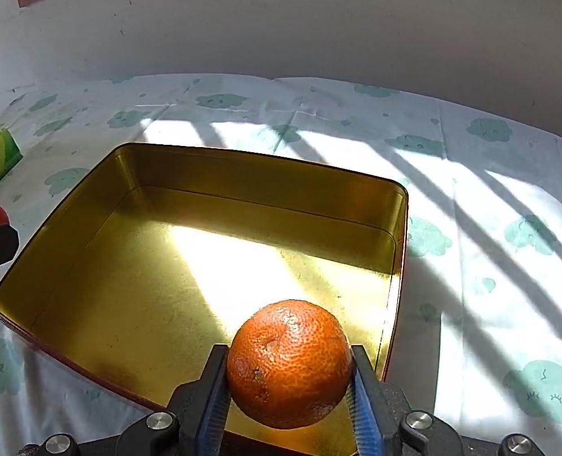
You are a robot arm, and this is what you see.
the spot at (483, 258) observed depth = 234 mm.
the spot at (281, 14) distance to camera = 507 mm.
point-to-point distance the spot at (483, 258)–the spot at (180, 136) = 320 mm.
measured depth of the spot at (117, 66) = 659 mm.
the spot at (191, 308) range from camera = 214 mm.
